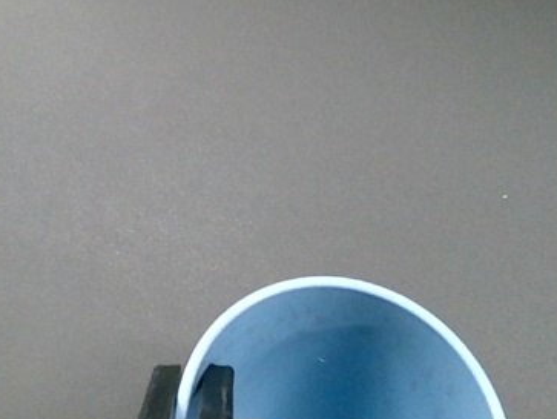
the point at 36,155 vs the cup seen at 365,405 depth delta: 125 millimetres.
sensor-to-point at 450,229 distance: 266 millimetres.
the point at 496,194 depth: 270 millimetres.
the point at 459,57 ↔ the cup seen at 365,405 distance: 187 millimetres.
